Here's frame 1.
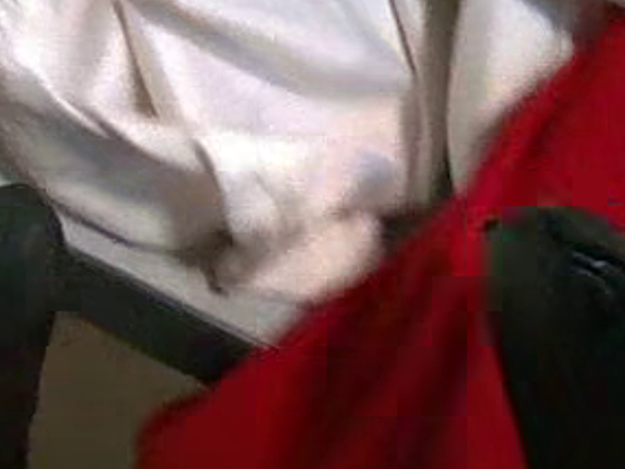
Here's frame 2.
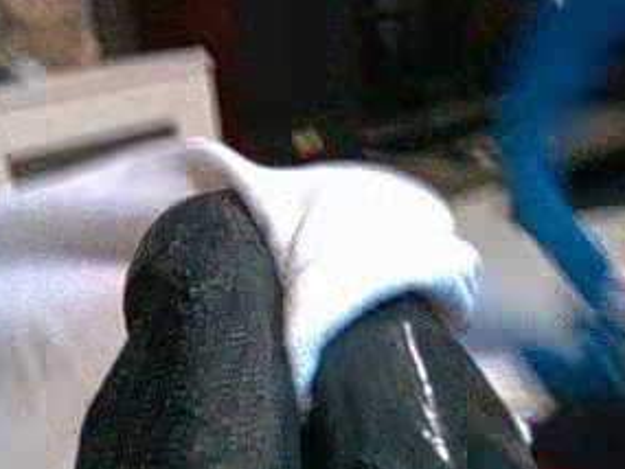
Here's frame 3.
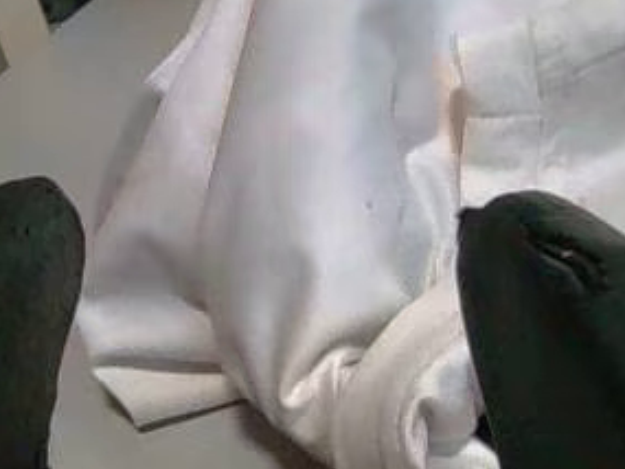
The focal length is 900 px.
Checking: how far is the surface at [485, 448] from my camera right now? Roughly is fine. Roughly 0.20 m
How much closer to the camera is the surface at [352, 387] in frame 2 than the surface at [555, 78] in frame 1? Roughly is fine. 0.08 m
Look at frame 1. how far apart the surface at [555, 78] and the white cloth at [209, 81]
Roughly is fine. Roughly 0.06 m
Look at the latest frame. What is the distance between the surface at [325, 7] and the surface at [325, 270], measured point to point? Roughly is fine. Roughly 0.07 m
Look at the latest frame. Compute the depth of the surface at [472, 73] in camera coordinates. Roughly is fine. Roughly 0.24 m
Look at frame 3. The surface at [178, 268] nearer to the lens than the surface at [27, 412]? No
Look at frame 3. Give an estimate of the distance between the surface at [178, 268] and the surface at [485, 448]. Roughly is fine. Roughly 0.10 m
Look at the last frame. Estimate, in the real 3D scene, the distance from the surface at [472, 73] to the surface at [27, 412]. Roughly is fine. Roughly 0.18 m
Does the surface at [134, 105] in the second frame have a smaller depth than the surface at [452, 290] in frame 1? No
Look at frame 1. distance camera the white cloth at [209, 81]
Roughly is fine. Roughly 0.15 m
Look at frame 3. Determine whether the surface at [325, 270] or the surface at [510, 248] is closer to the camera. The surface at [510, 248]
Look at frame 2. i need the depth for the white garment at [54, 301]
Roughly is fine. Roughly 0.13 m
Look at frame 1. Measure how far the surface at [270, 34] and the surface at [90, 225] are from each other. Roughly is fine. Roughly 0.04 m
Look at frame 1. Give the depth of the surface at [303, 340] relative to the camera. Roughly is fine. Roughly 0.14 m
